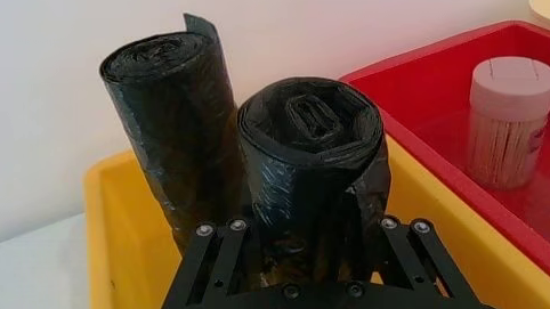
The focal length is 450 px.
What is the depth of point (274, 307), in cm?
10.8
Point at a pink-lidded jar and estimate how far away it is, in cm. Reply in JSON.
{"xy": [512, 88], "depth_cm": 27.4}
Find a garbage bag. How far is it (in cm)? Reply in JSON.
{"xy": [322, 169], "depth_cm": 12.1}
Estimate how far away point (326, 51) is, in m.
0.398
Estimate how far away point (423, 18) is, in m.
0.422
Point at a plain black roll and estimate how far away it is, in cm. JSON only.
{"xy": [167, 82], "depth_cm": 16.4}
